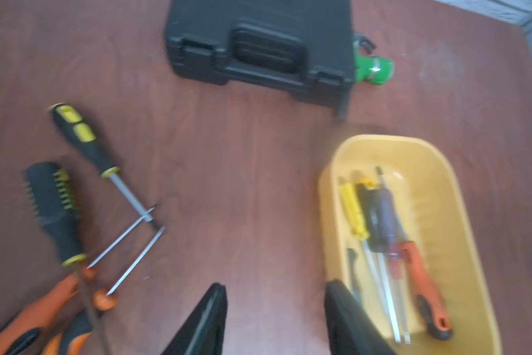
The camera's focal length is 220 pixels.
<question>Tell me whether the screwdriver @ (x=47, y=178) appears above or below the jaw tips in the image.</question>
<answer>above</answer>
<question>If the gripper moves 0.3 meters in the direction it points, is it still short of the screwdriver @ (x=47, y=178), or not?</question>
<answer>no</answer>
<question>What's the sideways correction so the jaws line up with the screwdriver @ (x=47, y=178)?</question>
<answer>21.5 centimeters left</answer>
